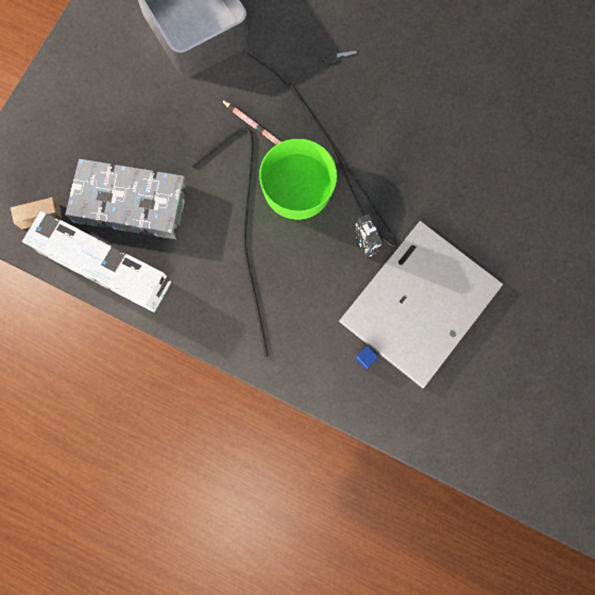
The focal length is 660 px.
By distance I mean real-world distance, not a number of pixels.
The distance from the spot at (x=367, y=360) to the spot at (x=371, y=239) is 18 cm.
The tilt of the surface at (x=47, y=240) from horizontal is 0°.
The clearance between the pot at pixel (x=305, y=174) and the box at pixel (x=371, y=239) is 6 cm.
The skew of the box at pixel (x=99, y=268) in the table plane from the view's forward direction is 67°.
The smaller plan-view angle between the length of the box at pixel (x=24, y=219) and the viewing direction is 71°.
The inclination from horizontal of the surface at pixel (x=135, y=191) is 0°.
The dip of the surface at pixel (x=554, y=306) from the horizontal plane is 0°.
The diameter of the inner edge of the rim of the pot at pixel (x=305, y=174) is 11 cm.
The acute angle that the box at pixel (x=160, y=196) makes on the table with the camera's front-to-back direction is 85°.
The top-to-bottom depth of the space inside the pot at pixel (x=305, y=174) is 4 cm.
